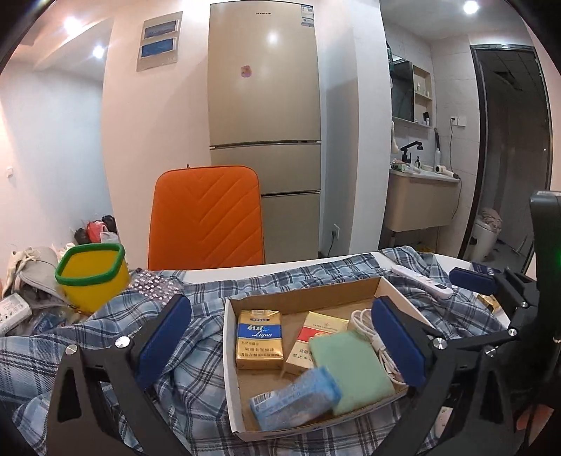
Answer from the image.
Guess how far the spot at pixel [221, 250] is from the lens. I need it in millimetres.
582 millimetres

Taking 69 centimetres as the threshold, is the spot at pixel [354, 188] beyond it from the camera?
Yes

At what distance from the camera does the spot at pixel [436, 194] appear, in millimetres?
1282 millimetres

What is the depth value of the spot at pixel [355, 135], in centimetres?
108.8 centimetres

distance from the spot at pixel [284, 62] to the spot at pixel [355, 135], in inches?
22.5 inches

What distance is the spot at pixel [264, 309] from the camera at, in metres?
0.290 metres

